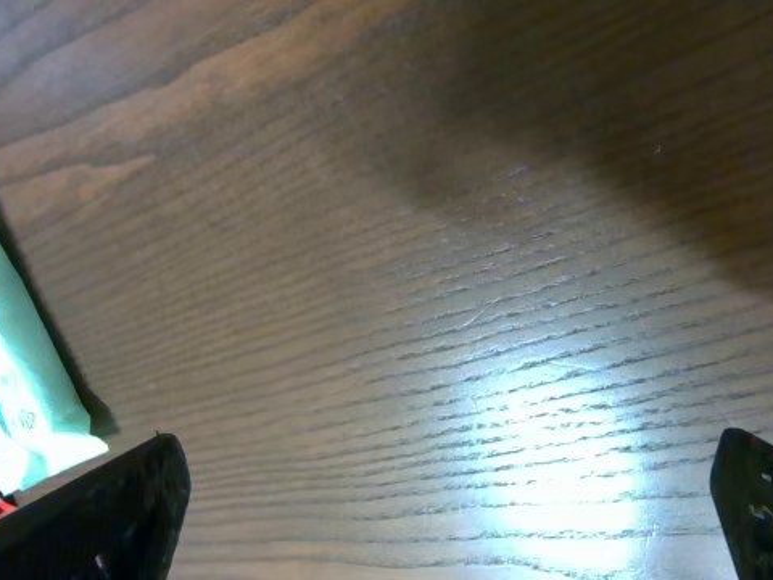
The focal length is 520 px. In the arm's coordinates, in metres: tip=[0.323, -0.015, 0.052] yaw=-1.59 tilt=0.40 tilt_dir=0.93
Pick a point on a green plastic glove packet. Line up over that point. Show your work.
Green plastic glove packet: at (4, 397)
Going straight down, the gripper lands at: (514, 364)
Gap right in the image: about -0.207 m
Gap up in the image: about -0.034 m
Image right, in the arm's axes = (cos(yaw), sin(yaw)) = (cos(-1.59), sin(-1.59)) = (-0.019, -1.000)
Image up, in the arm's axes = (-sin(yaw), cos(yaw)) = (1.000, -0.019)
Move = gap right * image right + gap up * image up = -0.207 * (-0.019, -1.000) + (-0.034) * (1.000, -0.019) = (-0.030, 0.208) m
Goal = tip + move = (0.323, -0.015) + (-0.030, 0.208) = (0.293, 0.193) m
Distance to move = sqrt((-0.030)^2 + 0.208^2) = 0.210 m
Lined up before the move (within 0.02 m)? 0.210 >= 0.02, so no
